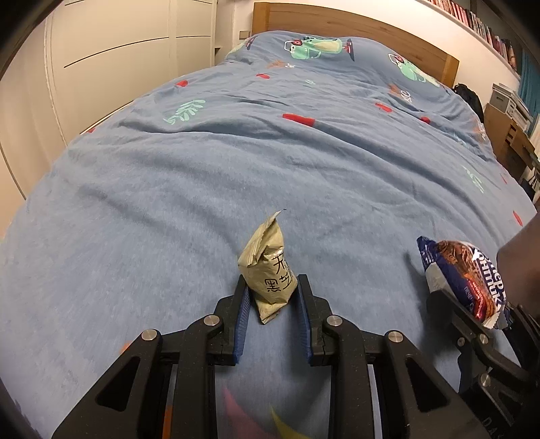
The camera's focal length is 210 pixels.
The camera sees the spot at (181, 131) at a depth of 22.5 cm.
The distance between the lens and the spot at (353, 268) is 12.3 cm.
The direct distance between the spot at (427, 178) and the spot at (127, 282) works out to 31.3 cm.
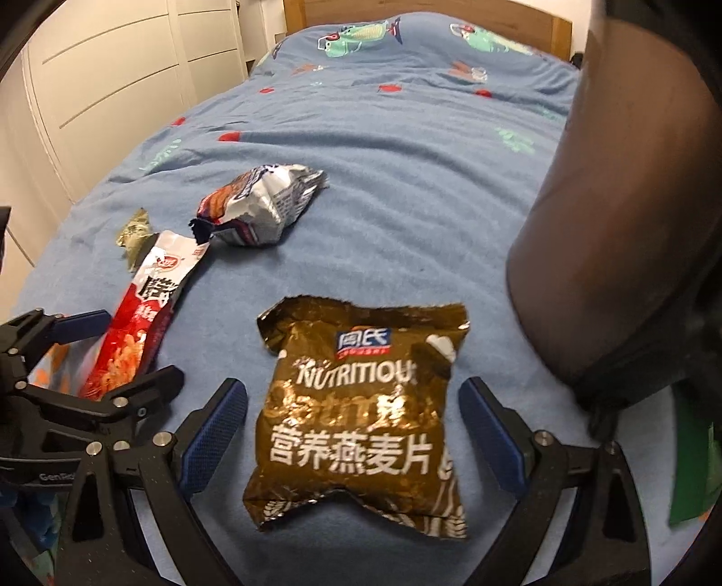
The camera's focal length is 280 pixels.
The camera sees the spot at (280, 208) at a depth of 14.7 cm.
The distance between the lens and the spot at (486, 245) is 15.5 cm.
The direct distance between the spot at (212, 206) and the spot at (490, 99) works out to 57.5 cm.
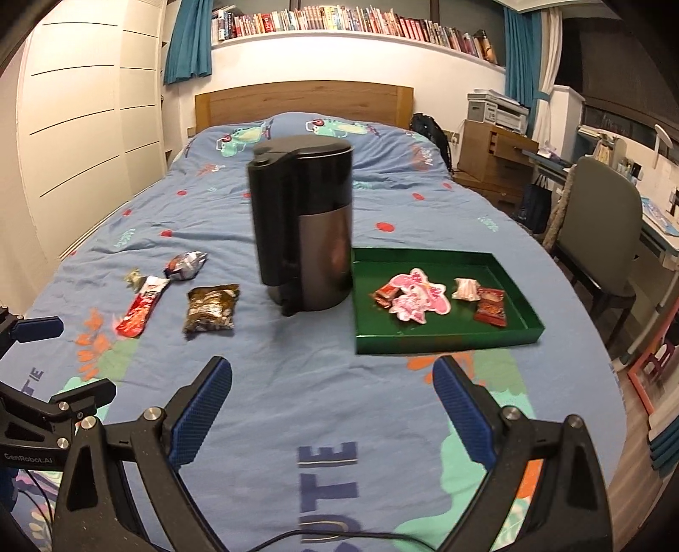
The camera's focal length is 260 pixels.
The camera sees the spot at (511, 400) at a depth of 24.8 cm.
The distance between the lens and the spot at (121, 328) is 32.9 cm.
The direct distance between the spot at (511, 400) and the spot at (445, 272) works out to 27.7 cm.
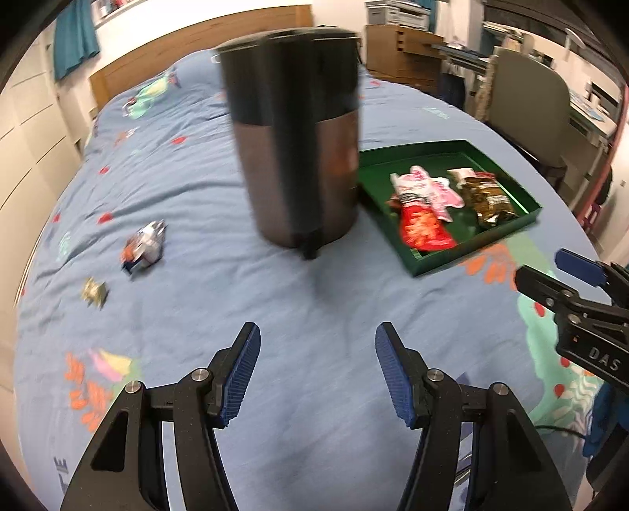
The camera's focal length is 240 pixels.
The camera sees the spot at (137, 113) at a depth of 76.6 cm.
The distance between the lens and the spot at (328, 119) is 17.2 cm.
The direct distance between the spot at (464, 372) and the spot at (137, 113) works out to 145.3 cm.
